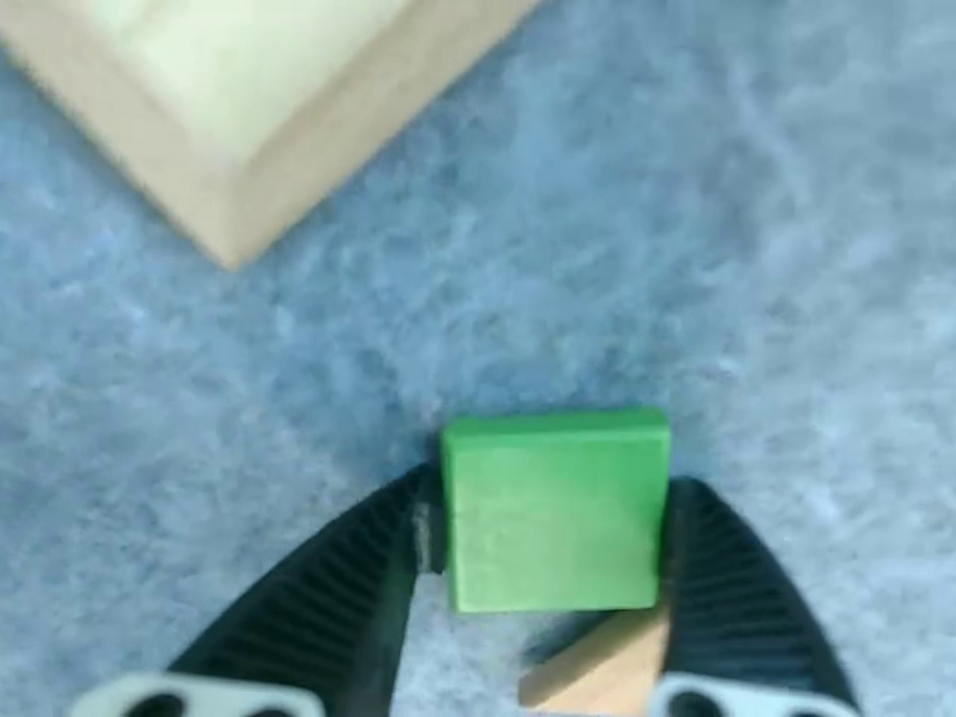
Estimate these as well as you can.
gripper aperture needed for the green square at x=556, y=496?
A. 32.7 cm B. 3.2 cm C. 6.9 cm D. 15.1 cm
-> B.
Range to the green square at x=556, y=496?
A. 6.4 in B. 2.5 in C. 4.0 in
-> C.
